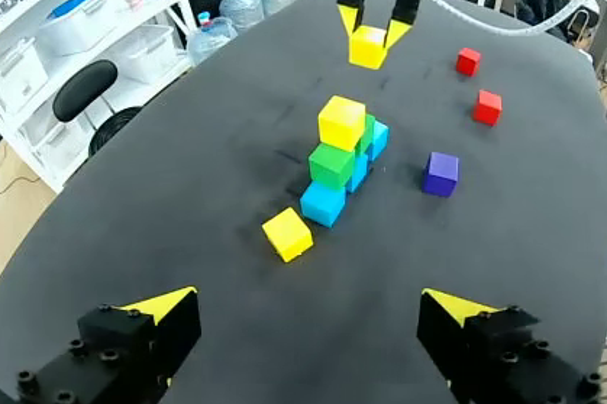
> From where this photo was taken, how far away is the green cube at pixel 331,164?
About 251 millimeters from the camera.
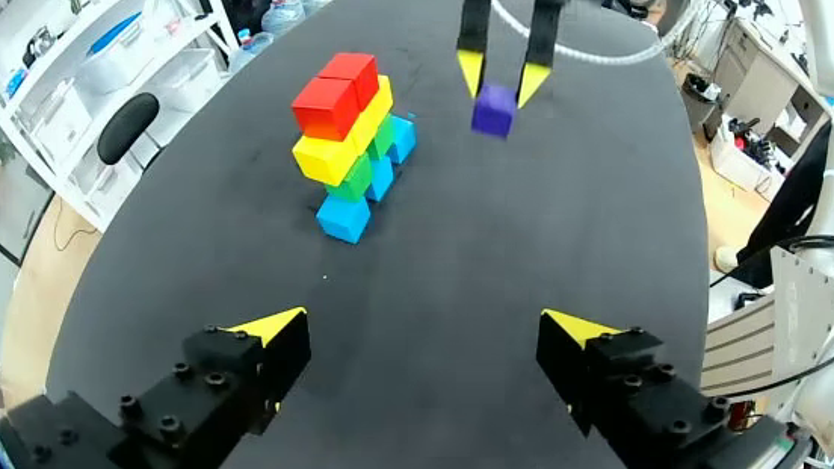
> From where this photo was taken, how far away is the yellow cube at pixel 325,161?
About 196 millimeters from the camera.
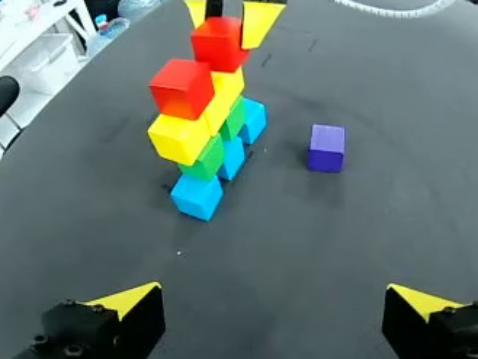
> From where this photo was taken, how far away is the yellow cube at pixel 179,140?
About 196 millimeters from the camera.
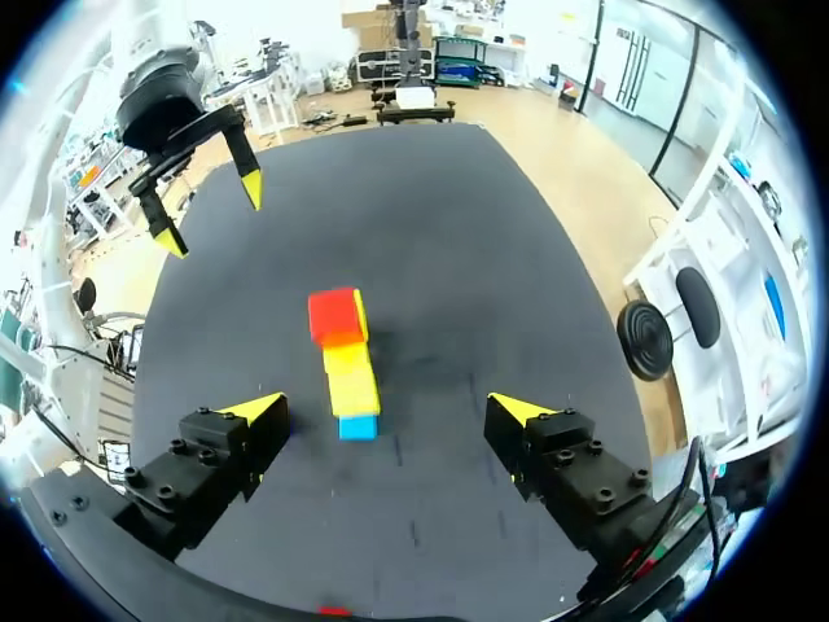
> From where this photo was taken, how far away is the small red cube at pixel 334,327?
About 165 millimeters from the camera.
